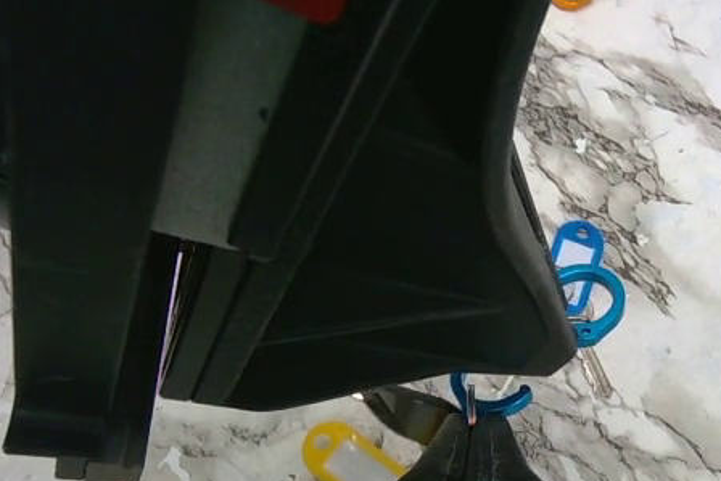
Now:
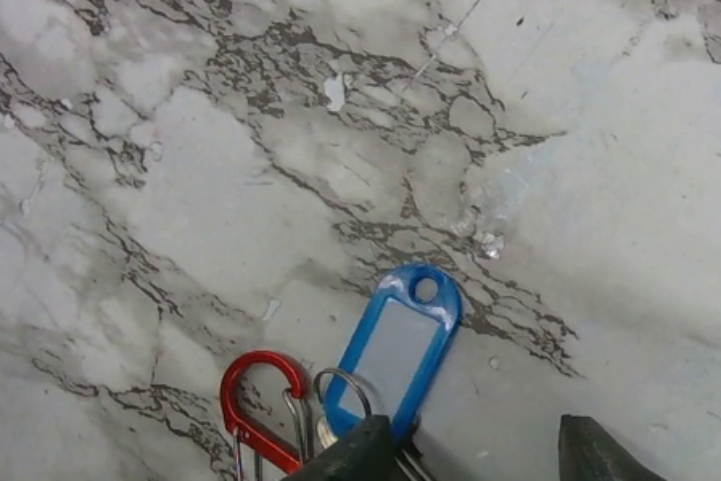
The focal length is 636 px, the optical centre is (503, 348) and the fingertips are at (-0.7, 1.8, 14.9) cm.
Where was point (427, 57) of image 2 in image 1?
[631, 147]
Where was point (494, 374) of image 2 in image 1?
[627, 300]
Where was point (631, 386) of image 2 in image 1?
[697, 330]
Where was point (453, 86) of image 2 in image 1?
[641, 164]
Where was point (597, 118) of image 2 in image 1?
[708, 203]
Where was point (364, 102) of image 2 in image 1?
[595, 154]
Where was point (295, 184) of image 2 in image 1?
[545, 175]
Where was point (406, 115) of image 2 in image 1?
[614, 167]
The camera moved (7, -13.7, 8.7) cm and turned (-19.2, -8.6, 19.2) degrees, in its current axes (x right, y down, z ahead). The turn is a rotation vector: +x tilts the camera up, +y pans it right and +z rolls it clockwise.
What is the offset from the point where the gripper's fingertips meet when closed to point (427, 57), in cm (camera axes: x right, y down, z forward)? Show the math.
Same point in image 1: (631, 147)
Lens distortion: small
With the camera's turn undone = (631, 147) rotated by (19.2, 8.6, -19.2) degrees = (636, -198)
Parallax in y = -198 − 57 = -255 px
Pixels from centre = -198 − 348 = -546 px
Depth = (focal length × move down − pixels from centre × move ahead) ÷ parallax = (636 × (-13.7) − (-546) × 8.7) ÷ (-255) = (-8713.2 − (-4750.2)) ÷ (-255) = -3963 ÷ (-255) = 15.5 cm
Right of the camera = (x − centre x) × depth ÷ focal length = (427 − 503) × 15.5 ÷ 636 = -1.9 cm
Down from the camera = (y − centre y) × depth ÷ focal length = (57 − 348) × 15.5 ÷ 636 = -7.1 cm
Offset = (right, down, depth) − fingertips = (-1.9, -7.1, 15.5) − (-0.7, 1.8, 14.9) = (-1.2, -8.9, 0.6) cm
Between the fingers? no
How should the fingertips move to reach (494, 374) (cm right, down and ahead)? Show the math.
Same point in image 1: (627, 300)
Lens distortion: small
With the camera's turn undone = (627, 300) rotated by (19.2, 8.6, -19.2) degrees = (682, 5)
Parallax in y = 5 − 374 = -369 px
Pixels from centre = 5 − 348 = -343 px
Depth = (focal length × move down − pixels from centre × move ahead) ÷ parallax = (636 × (-13.7) − (-343) × 8.7) ÷ (-369) = (-8713.2 − (-2984.1)) ÷ (-369) = -5729.1 ÷ (-369) = 15.5 cm
Right of the camera = (x − centre x) × depth ÷ focal length = (494 − 503) × 15.5 ÷ 636 = -0.2 cm
Down from the camera = (y − centre y) × depth ÷ focal length = (374 − 348) × 15.5 ÷ 636 = 0.6 cm
Offset = (right, down, depth) − fingertips = (-0.2, 0.6, 15.5) − (-0.7, 1.8, 14.9) = (0.5, -1.2, 0.6) cm
Between the fingers? maybe
